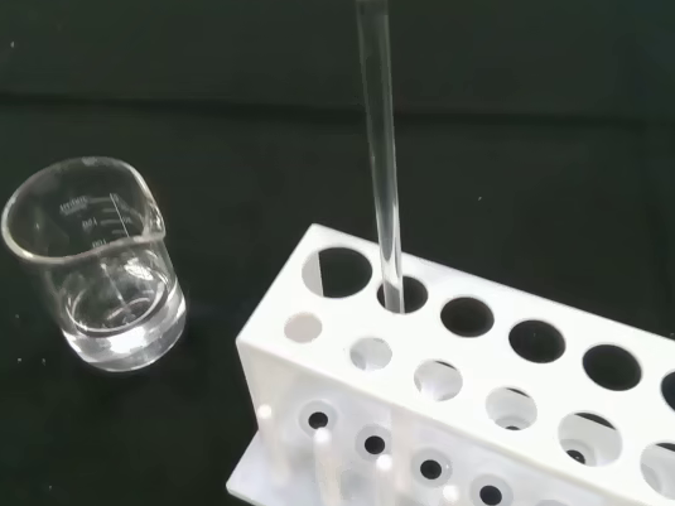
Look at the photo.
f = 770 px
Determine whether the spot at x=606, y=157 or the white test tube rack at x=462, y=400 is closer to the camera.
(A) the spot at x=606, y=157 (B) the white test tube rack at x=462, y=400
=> (B)
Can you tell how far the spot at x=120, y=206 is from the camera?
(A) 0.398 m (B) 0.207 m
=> (A)
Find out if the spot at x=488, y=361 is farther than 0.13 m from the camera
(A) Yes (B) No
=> (A)
